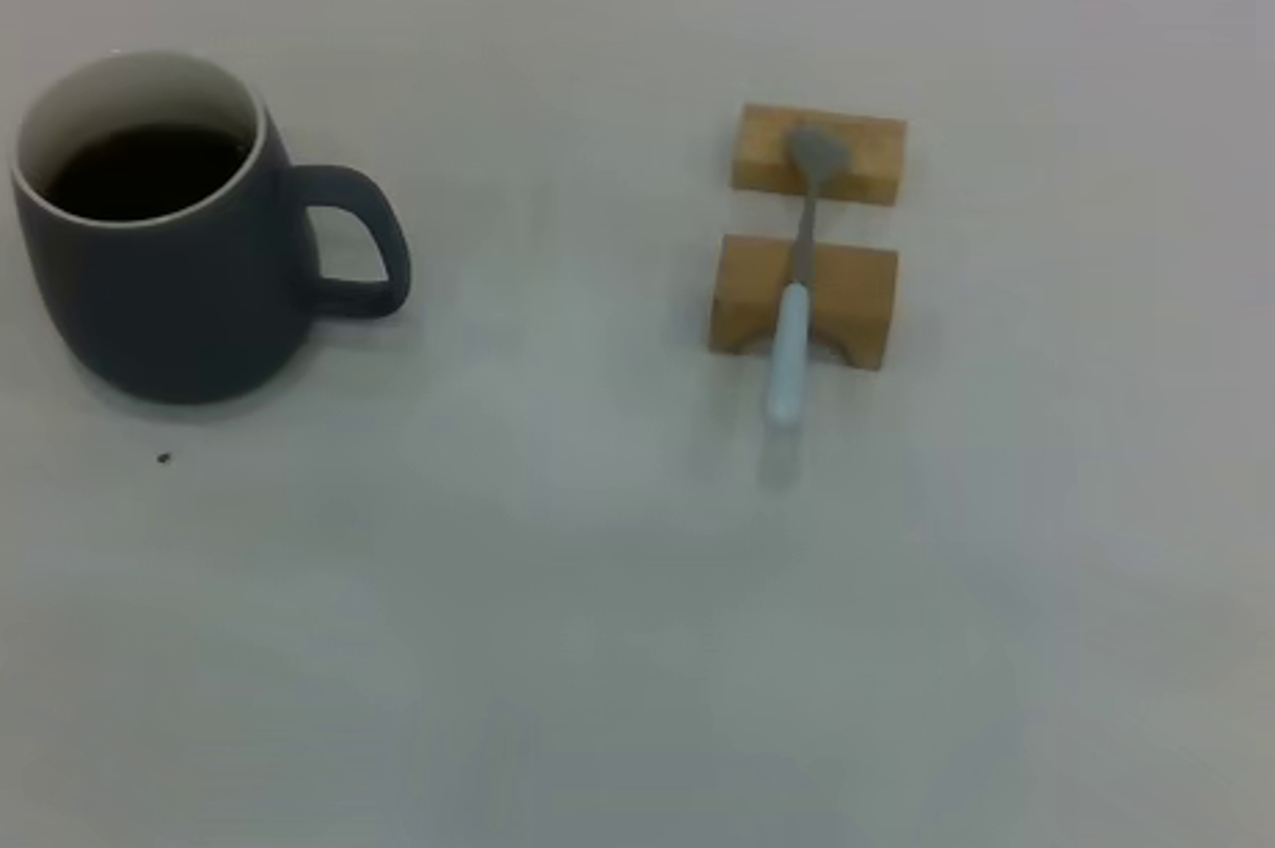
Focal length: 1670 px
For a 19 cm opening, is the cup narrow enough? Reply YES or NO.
YES

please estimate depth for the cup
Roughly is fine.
53 cm

